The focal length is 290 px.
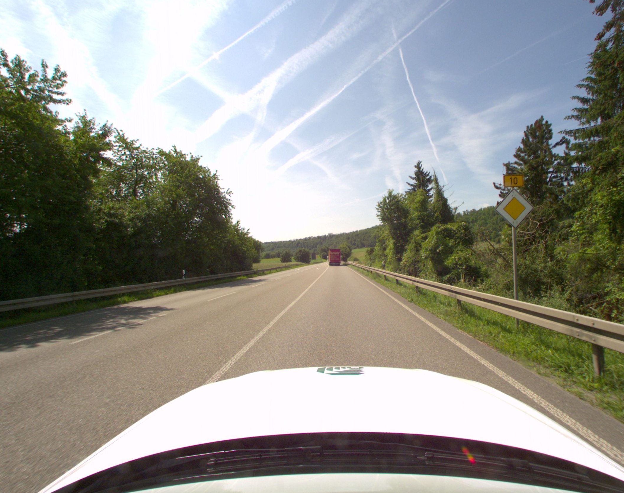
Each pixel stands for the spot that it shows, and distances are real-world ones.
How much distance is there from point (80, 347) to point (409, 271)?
24.3 metres

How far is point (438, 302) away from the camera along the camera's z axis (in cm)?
882

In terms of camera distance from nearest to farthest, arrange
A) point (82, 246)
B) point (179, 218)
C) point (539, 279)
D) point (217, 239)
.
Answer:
point (539, 279), point (82, 246), point (179, 218), point (217, 239)

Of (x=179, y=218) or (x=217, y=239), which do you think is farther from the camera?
(x=217, y=239)

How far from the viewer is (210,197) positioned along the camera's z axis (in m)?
26.6

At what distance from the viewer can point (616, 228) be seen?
7.08 meters

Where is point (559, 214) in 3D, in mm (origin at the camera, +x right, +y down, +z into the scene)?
(11636, -1494, 12551)

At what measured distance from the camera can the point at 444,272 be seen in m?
20.6

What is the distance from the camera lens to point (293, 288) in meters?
15.6

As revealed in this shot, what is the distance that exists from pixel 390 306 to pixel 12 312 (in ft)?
44.6

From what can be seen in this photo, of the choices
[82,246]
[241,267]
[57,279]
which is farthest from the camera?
[241,267]

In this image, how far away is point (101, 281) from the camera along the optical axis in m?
17.4

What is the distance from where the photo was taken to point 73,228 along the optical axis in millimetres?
13034

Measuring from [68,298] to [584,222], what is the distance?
17805 millimetres

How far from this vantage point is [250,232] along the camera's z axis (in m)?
39.7

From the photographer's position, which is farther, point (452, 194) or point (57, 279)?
point (452, 194)

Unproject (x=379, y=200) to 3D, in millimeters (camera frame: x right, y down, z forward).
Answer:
(7298, -4797, 30082)

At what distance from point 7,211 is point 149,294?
20.6ft

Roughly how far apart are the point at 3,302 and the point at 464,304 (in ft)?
44.3

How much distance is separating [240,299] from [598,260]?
12.5 meters

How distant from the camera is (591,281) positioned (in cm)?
843

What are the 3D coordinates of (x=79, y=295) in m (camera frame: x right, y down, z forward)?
(-9.03, 1.93, 12.08)
